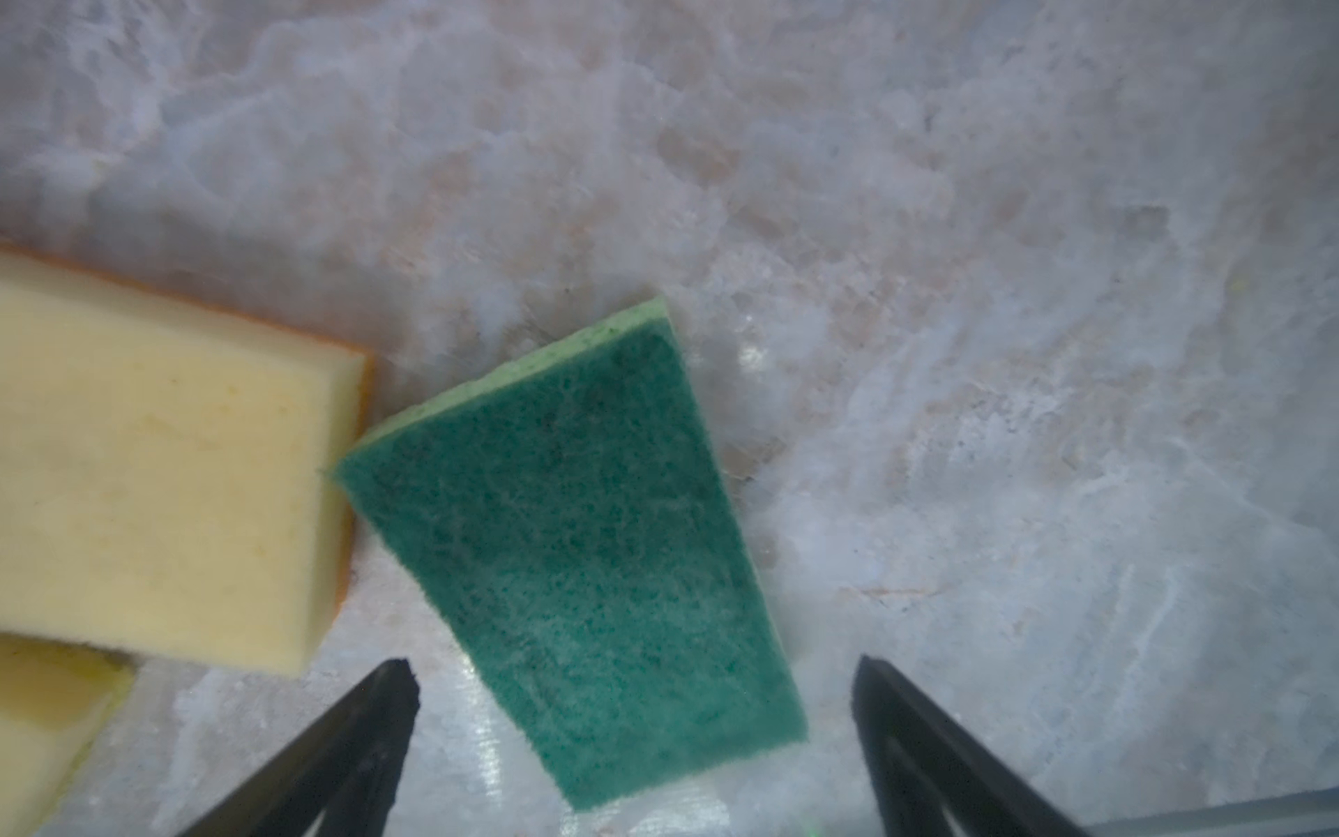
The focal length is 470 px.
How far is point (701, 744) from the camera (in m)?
0.123
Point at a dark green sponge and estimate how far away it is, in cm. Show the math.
Location: (541, 492)
Opposite edges: (444, 617), (733, 518)
Apparent span = sqrt((733 - 444)^2 + (617 - 518)^2) = 305 px
Real span: about 6.5 cm
Depth = focal length * real span / apparent span = 470 * 6.5 / 305 = 10.0 cm
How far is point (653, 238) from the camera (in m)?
0.098
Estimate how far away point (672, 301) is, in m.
0.102
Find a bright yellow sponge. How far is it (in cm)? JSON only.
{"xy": [178, 416], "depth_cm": 8.3}
